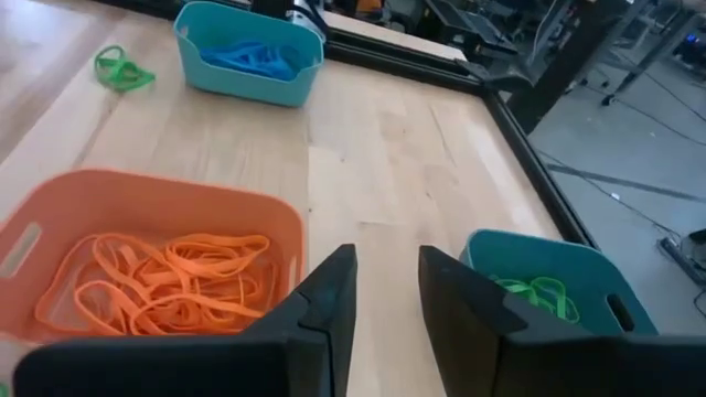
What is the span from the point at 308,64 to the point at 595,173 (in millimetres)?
2541

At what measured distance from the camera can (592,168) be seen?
94.91 inches

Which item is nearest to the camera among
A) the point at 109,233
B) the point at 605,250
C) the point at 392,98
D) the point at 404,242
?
the point at 109,233

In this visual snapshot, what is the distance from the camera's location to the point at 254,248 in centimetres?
25.4

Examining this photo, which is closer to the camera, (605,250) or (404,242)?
(404,242)

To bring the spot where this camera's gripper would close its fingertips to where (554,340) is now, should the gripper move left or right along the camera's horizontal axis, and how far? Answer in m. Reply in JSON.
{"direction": "right", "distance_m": 0.021}

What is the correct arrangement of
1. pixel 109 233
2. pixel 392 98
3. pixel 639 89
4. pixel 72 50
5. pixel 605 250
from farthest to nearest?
pixel 639 89 → pixel 605 250 → pixel 392 98 → pixel 72 50 → pixel 109 233

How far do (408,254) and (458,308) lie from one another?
0.254 m

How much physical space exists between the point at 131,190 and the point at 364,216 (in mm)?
191

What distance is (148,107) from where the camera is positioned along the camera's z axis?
351mm

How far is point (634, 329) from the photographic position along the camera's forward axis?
28.2 centimetres

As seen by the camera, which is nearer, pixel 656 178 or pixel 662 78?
pixel 656 178

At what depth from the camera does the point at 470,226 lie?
14.86 inches

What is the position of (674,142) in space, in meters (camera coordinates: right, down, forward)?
(2.901, -0.527, 3.230)

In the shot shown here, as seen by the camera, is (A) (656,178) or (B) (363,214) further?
(A) (656,178)

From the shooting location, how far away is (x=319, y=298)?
71 mm

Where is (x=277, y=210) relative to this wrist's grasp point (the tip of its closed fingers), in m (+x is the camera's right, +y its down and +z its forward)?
(-0.064, -0.012, 0.136)

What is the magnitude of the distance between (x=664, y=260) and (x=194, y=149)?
8.024 ft

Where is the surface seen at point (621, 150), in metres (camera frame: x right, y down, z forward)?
(2.065, -0.390, 2.758)

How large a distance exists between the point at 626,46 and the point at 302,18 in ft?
13.675

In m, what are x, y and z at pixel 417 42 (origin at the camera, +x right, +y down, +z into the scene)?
(0.116, -0.296, 0.669)

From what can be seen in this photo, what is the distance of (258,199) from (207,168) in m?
0.110

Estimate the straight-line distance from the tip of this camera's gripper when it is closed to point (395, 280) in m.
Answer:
0.202

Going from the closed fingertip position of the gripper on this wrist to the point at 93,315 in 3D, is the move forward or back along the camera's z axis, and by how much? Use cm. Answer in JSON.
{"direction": "forward", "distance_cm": 8.2}

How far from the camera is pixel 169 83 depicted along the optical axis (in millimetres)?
385

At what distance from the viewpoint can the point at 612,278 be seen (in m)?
0.306

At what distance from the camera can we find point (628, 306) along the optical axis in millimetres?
292
